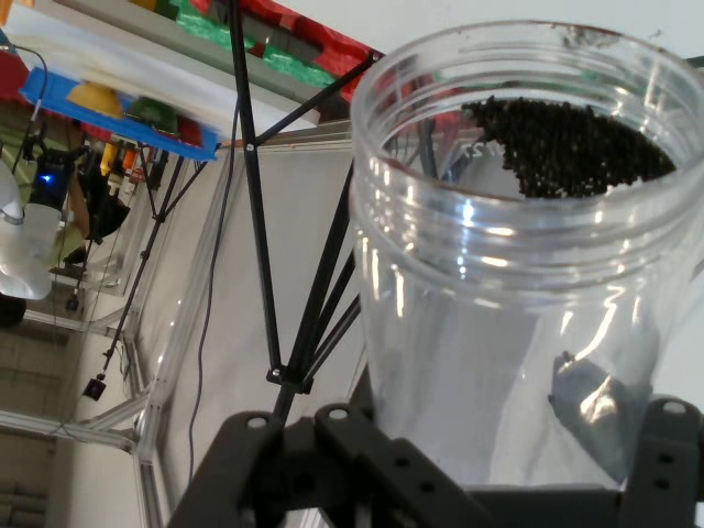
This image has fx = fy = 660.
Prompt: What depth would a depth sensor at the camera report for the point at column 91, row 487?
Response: 11.2ft or so.

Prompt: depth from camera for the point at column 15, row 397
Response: Around 15.4ft.

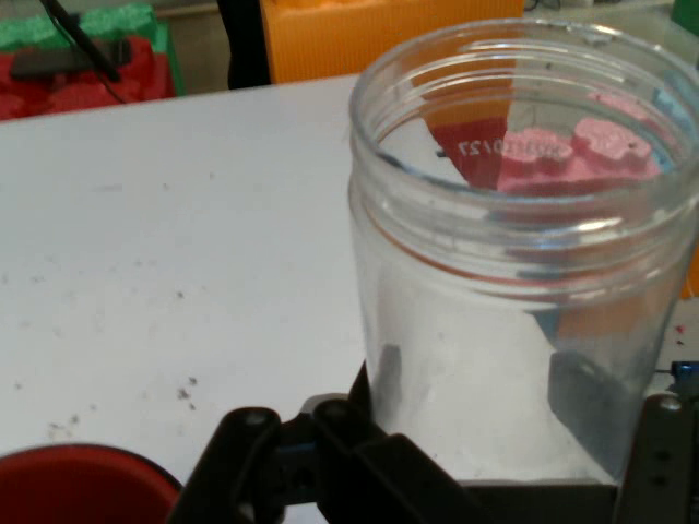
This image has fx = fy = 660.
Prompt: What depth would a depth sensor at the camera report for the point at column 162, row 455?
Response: 1.2ft or so.

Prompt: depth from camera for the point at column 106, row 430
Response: Around 1.2ft.

